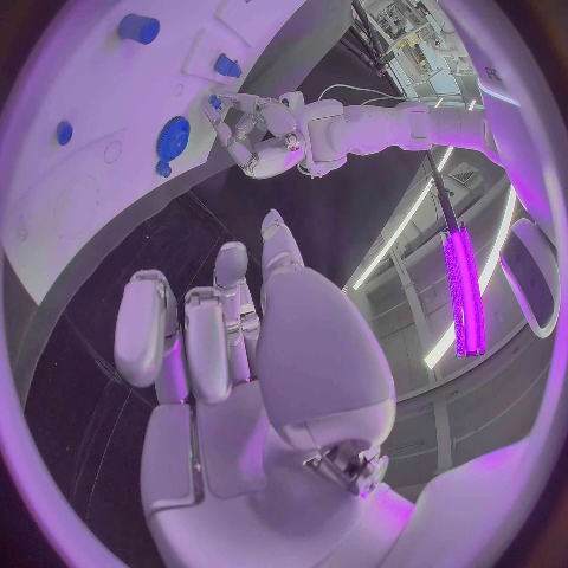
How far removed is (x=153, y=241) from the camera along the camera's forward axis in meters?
0.610

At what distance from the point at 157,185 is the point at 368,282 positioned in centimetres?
315.5

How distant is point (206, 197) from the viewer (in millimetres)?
853

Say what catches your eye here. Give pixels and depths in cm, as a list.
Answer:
- gear (175,135): 16.3 cm

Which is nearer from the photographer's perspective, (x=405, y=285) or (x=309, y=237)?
(x=309, y=237)

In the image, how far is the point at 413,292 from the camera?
5.302 feet

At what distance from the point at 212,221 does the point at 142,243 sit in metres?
0.441

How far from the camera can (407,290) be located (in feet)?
5.629

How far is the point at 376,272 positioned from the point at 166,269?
3.109 meters

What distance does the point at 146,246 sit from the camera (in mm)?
577

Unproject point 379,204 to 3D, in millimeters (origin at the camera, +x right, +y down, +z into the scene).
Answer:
(735, -460, 970)

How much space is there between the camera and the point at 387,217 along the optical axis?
1.026 meters

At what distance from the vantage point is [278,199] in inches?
35.15

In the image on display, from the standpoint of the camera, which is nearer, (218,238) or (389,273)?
(218,238)

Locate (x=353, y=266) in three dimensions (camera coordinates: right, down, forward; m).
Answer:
(0.608, -0.105, 1.208)

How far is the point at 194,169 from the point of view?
12.63 inches

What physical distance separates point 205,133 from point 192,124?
5.8cm

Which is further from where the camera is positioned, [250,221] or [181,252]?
[250,221]
